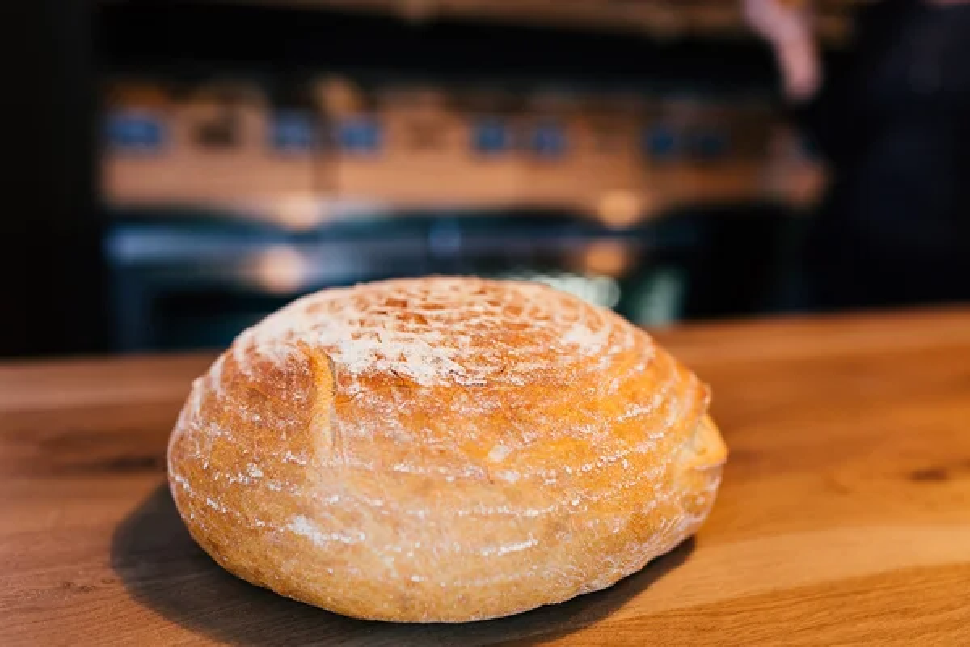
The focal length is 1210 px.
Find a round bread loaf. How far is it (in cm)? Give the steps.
Pixel: (440, 448)
Endpoints: (168, 458), (721, 444)
Size in pixels = sqrt((721 - 168)^2 + (458 - 444)^2) = 553 px
Real size: about 22.0 cm
Depth = focal length * real size / size in pixels = 1210 * 22.0 / 553 = 48.1 cm
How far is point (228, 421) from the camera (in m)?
0.49
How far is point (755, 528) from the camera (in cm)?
55.6
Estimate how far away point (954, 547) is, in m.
0.55
